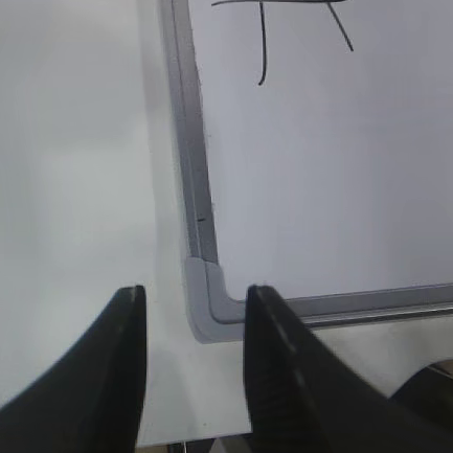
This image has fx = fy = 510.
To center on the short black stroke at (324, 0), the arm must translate right.
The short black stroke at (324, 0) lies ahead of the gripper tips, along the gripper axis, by 331 millimeters.
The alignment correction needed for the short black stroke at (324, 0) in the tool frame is 103 millimeters right and 67 millimeters up.
